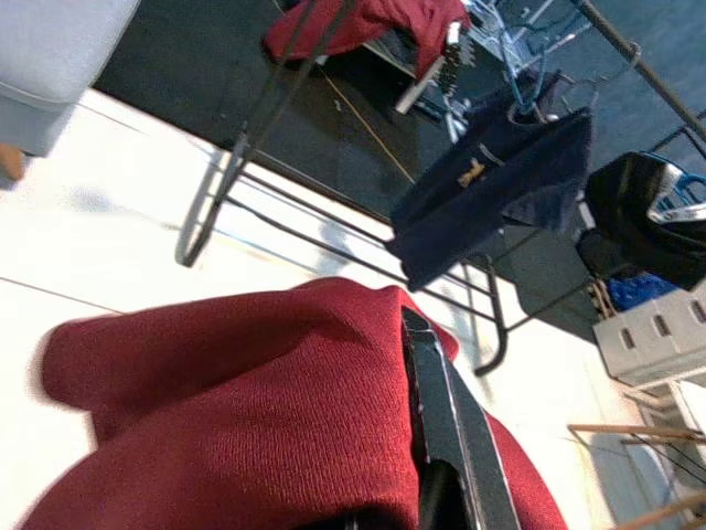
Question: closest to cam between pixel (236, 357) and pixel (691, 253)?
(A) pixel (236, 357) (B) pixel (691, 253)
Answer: A

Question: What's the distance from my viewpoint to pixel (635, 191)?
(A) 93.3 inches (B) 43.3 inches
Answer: B

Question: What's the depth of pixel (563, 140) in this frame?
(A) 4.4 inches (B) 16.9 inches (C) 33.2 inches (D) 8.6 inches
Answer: C

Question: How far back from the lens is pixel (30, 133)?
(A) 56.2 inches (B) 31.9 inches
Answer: B

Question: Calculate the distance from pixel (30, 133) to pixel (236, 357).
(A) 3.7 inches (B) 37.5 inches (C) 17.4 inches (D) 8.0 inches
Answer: B

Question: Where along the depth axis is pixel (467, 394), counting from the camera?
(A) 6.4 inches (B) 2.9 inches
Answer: B

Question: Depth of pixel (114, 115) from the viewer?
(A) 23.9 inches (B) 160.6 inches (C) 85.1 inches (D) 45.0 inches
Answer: D

